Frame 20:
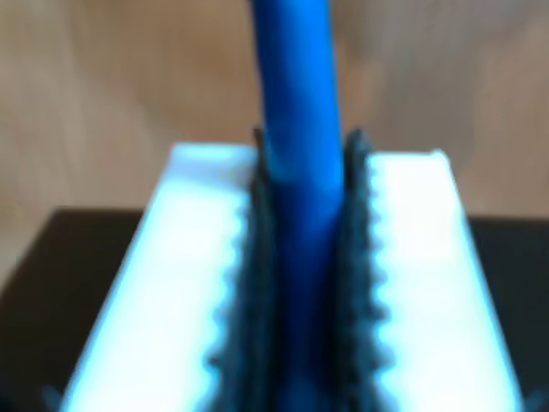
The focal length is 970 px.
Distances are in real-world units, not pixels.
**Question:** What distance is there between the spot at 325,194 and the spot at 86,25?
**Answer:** 4.3 inches

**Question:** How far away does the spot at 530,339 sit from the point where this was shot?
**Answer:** 3.1 inches

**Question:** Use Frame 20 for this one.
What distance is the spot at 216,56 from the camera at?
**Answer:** 7.5 inches

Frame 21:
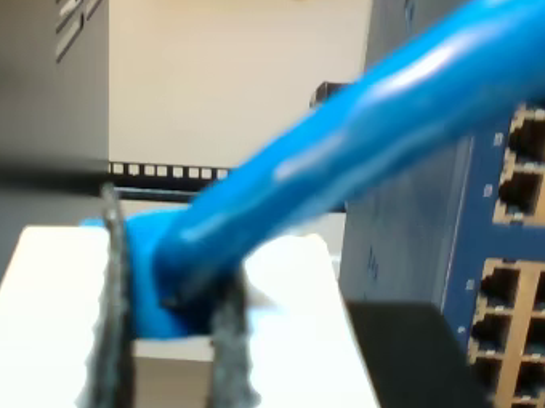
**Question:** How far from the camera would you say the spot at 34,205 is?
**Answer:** 16.9 inches

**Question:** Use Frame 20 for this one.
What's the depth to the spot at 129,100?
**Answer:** 7.7 inches

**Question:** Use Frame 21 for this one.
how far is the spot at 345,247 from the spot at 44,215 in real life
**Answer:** 6.0 inches

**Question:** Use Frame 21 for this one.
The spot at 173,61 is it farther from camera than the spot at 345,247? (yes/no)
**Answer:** Yes

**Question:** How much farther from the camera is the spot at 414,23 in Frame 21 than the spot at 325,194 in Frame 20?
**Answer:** 10.5 inches

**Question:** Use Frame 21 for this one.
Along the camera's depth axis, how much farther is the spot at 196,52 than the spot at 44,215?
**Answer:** 97.2 inches

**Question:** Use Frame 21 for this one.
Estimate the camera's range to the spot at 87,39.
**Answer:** 21.1 inches

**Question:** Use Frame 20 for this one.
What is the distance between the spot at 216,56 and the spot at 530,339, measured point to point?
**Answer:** 4.8 inches

